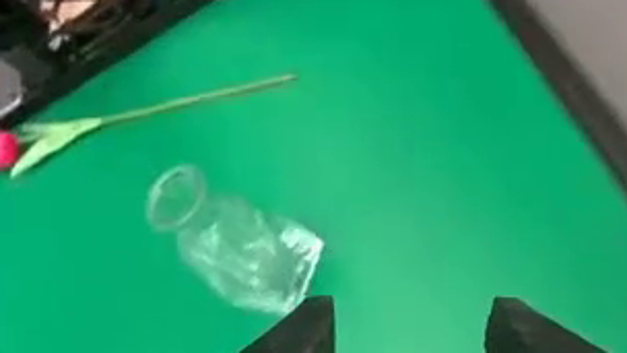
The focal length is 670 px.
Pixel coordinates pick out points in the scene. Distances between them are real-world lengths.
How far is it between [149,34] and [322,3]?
0.565 ft

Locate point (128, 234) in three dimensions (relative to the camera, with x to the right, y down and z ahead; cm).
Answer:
(-13.8, 4.4, 51.0)

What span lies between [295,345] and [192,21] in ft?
1.812

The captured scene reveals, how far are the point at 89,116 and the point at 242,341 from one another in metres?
0.287

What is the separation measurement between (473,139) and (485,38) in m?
0.080

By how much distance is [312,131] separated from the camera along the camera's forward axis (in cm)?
47.6

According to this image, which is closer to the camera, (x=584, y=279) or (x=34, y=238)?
(x=584, y=279)

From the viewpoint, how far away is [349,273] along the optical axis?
1.328 feet

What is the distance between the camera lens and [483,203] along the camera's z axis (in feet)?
1.269

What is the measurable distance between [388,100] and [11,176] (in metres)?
0.363

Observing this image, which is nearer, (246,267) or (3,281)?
(246,267)

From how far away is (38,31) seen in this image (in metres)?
0.606

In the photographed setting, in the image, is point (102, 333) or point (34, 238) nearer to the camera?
point (102, 333)

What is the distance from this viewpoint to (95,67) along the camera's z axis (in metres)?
0.624

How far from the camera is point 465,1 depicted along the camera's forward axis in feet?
1.545

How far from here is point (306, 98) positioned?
494mm

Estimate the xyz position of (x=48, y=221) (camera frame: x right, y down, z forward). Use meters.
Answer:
(-0.217, 0.038, 0.562)

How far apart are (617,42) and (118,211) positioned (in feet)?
3.697

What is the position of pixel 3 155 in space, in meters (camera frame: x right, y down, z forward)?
(-0.279, -0.018, 0.620)

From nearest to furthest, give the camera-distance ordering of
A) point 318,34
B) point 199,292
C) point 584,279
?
point 584,279
point 199,292
point 318,34

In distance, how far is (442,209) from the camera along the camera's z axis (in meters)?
0.397

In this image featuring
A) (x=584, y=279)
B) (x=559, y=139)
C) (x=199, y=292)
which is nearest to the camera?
(x=584, y=279)

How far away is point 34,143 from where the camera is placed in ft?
2.028
